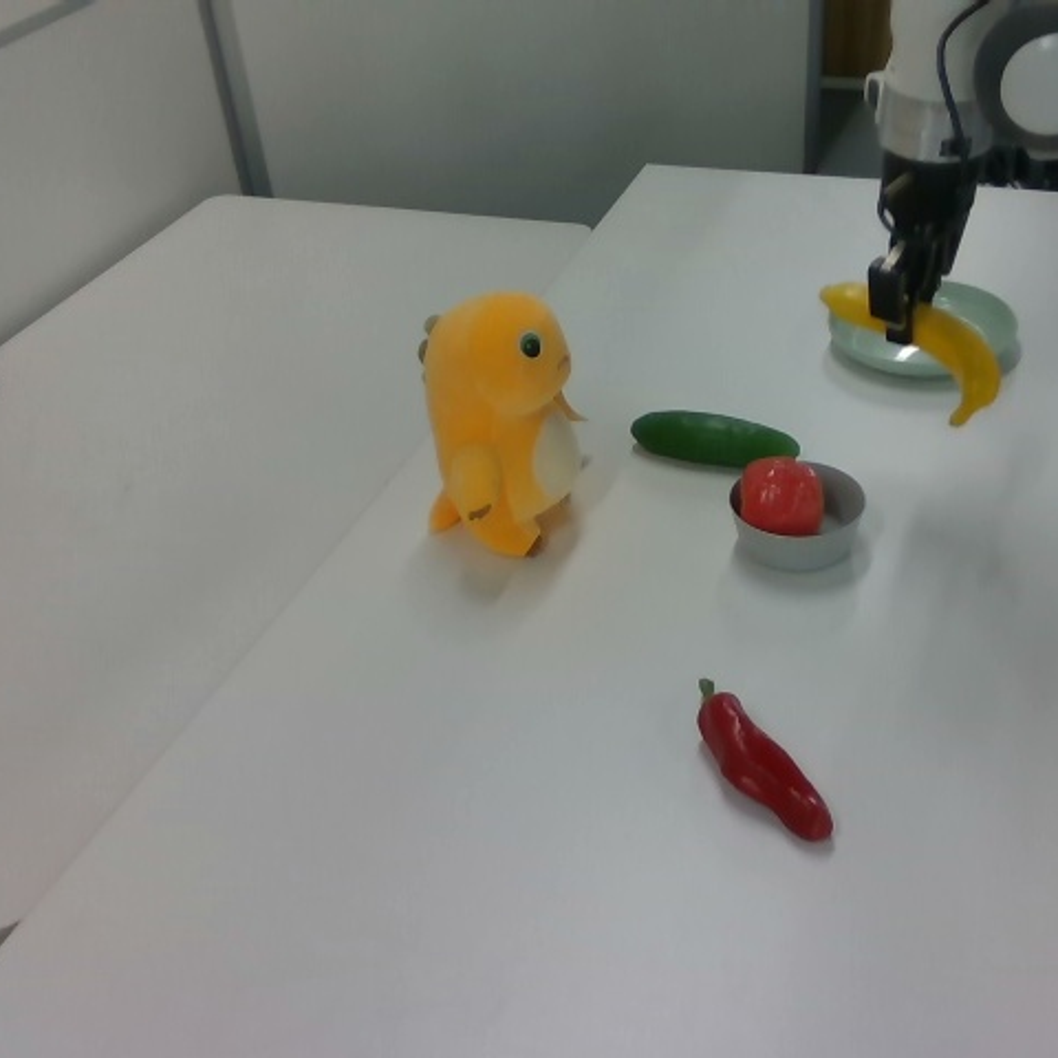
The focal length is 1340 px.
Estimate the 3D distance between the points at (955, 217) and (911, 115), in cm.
9.7
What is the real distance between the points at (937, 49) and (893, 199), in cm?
13.0
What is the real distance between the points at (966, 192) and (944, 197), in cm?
2.1
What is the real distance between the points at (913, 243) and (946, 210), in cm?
3.6
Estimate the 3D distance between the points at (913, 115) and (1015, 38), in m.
0.136
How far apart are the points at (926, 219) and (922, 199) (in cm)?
1.8
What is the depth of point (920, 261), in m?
1.096
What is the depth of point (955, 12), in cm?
94.2
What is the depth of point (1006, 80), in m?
0.876
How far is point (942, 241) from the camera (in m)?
1.108
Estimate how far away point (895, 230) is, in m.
1.075
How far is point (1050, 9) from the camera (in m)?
0.856
